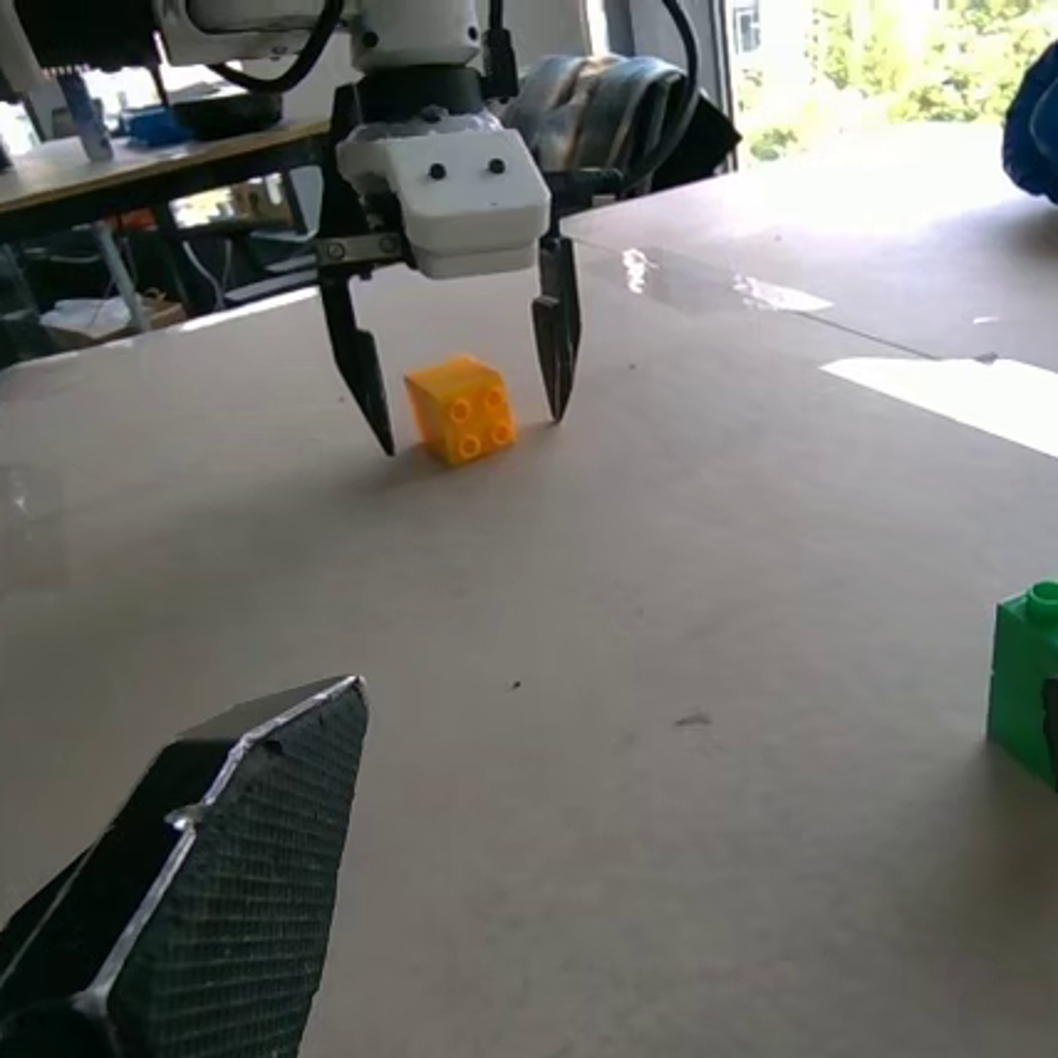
To fit around the yellow cube @ column 459, row 395, the fingers should spread 1.5 inches.
From the viewpoint of this photo, the yellow cube @ column 459, row 395 is 15.1 inches away.
